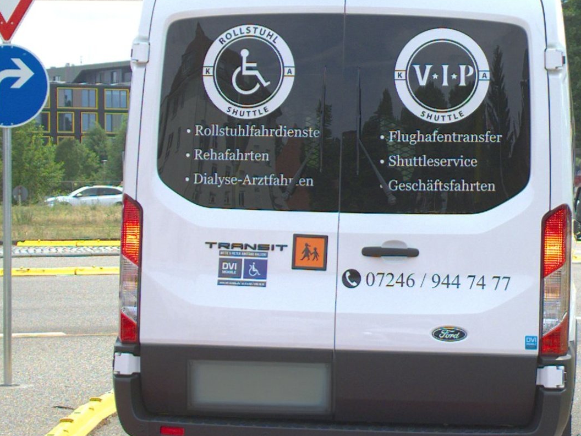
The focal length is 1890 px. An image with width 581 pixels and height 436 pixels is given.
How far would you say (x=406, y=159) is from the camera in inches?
303

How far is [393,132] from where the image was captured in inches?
303

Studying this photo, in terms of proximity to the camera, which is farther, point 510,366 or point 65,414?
point 65,414

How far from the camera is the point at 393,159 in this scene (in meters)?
7.68

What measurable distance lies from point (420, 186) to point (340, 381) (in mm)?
854

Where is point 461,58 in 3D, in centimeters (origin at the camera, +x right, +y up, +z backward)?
(70, 65, -765)

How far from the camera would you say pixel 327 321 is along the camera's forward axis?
7668 millimetres

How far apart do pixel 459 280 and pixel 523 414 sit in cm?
61

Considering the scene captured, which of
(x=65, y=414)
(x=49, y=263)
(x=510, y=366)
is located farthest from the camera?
(x=49, y=263)

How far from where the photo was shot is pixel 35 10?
13646 millimetres

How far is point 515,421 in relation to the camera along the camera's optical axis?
761cm

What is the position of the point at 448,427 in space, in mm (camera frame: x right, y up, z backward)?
(638, -839, -7583)

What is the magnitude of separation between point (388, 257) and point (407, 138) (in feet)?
1.60

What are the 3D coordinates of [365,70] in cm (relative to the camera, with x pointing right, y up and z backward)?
(31, 61, -780)

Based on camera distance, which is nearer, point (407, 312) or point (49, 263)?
point (407, 312)

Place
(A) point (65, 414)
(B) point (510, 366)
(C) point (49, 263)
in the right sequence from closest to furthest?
(B) point (510, 366), (A) point (65, 414), (C) point (49, 263)

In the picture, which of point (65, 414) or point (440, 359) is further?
point (65, 414)

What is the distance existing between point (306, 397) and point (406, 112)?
1.24 m

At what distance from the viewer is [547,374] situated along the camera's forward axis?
297 inches

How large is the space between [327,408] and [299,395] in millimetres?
133

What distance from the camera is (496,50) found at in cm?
774

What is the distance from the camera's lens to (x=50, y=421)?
39.2 feet

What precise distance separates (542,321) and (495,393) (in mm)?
350
